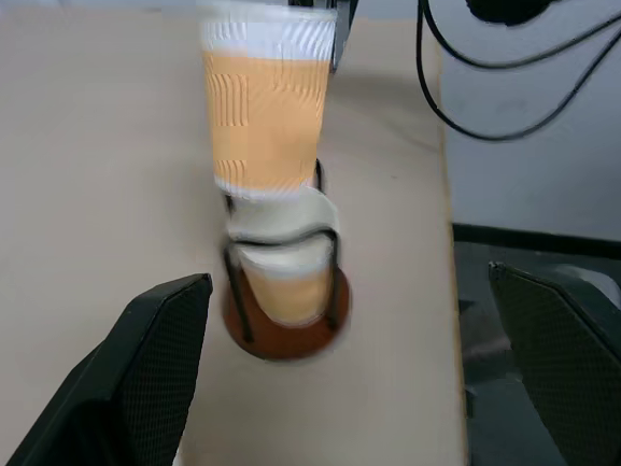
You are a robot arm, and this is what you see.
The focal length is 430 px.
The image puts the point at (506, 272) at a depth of 10 centimetres.
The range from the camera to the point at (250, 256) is 25 centimetres.
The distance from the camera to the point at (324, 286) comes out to 28 centimetres.
